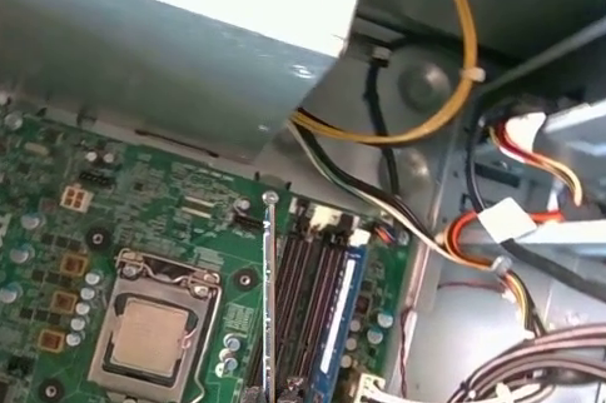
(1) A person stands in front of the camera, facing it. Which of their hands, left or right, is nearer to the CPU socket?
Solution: right
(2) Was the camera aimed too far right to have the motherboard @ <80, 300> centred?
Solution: yes
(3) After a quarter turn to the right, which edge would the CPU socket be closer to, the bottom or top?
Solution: top
